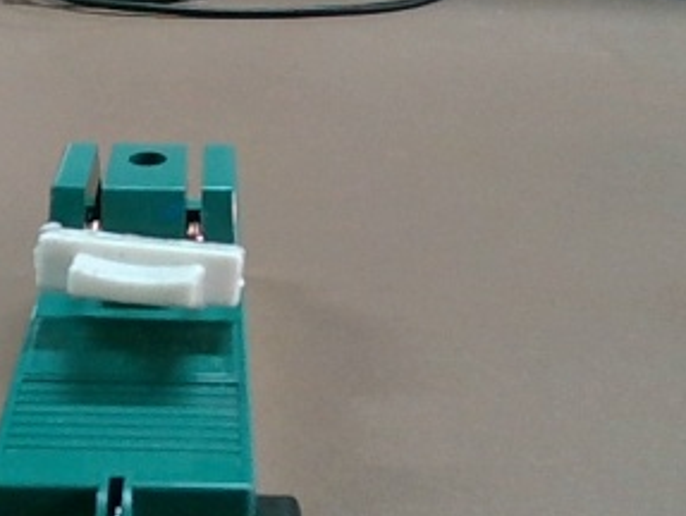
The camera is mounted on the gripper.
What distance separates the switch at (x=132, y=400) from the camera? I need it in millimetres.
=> 158 millimetres
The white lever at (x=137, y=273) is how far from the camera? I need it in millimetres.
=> 162 millimetres
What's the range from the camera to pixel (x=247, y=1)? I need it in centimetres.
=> 57.1 centimetres
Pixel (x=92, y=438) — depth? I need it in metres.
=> 0.148 metres
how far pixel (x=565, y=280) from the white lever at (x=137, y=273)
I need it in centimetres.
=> 15.1 centimetres
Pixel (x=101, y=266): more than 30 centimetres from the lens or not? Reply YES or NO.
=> NO
